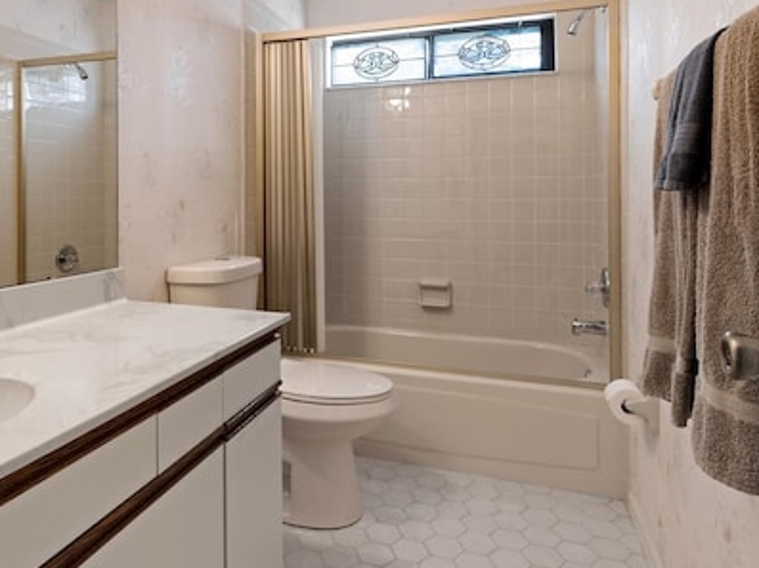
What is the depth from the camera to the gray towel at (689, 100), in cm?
102.4
